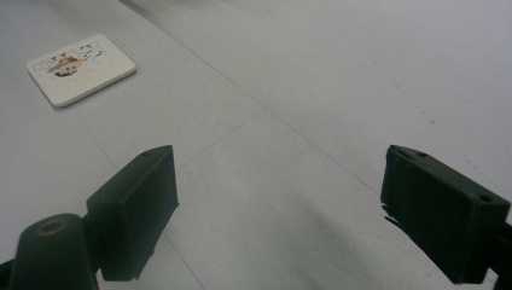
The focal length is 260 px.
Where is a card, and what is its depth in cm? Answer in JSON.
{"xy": [81, 68], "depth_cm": 18.3}
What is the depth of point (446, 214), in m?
0.07
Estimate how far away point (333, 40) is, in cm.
21.6
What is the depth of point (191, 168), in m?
0.14
